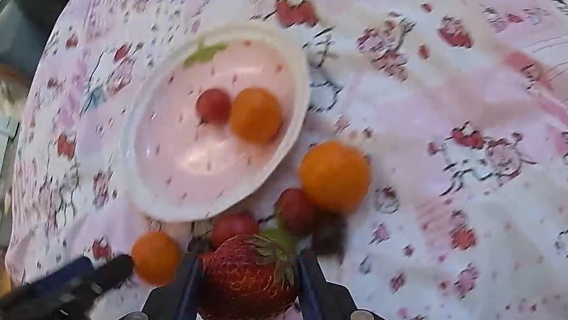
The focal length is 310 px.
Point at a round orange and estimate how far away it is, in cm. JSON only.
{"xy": [332, 172], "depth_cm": 17.2}
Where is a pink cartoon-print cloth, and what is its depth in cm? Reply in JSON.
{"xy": [476, 17], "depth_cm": 16.1}
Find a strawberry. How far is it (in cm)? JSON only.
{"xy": [249, 284], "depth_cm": 10.0}
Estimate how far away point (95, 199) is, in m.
0.329
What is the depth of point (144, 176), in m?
0.284
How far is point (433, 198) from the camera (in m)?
0.156
